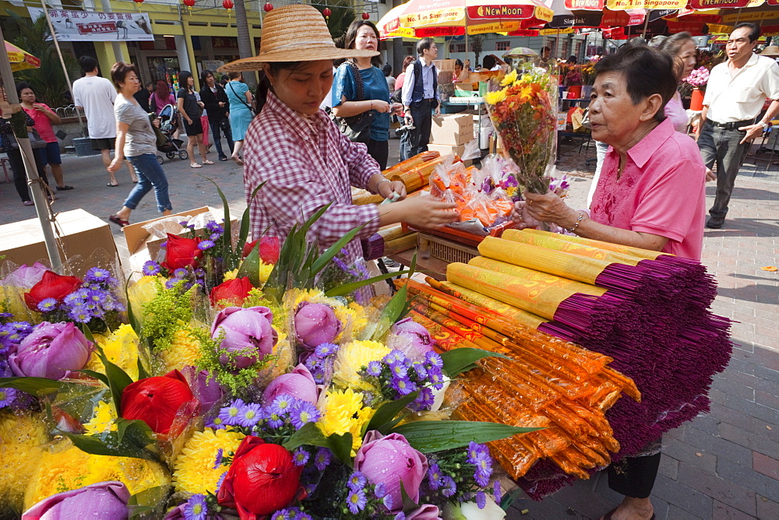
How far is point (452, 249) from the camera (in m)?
2.63
